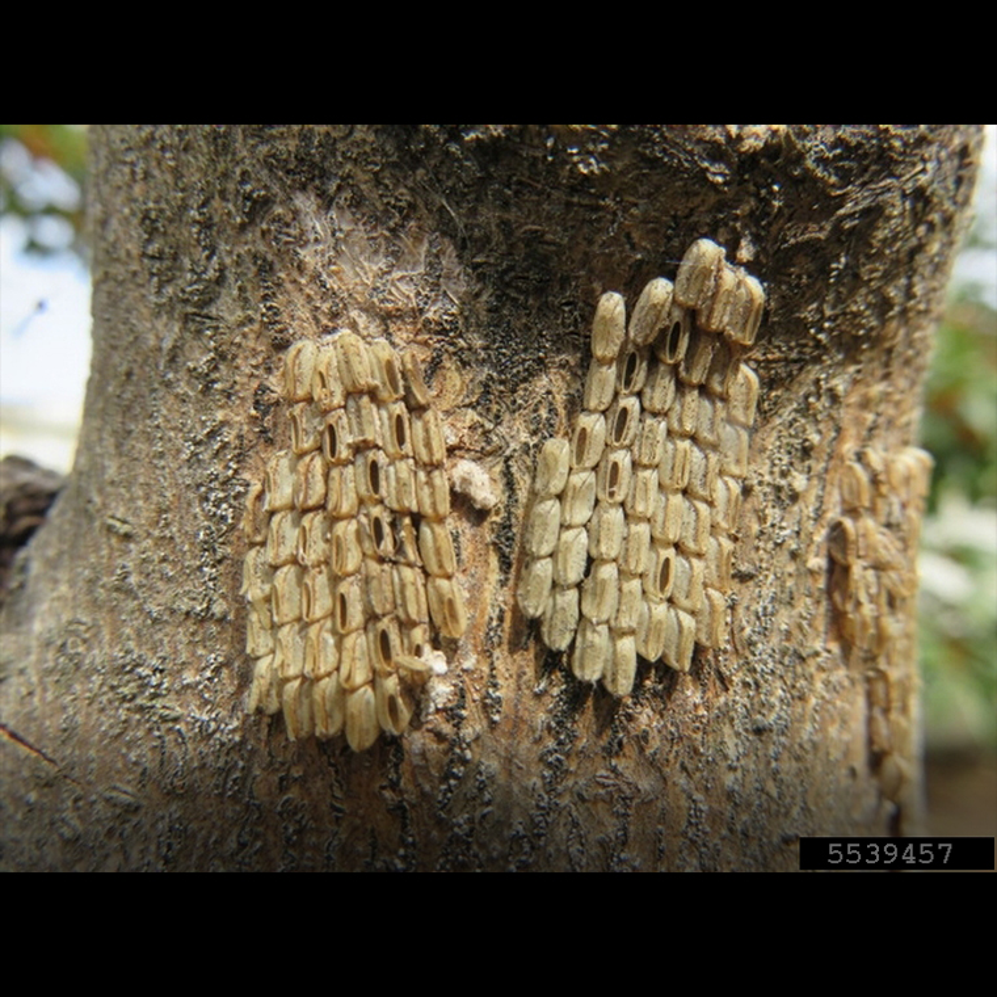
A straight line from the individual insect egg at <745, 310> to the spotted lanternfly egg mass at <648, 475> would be 0.3 inches long.
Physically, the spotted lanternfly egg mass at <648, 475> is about 0.7 inches in length.
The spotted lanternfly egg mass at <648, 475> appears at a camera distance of 1.8 inches.
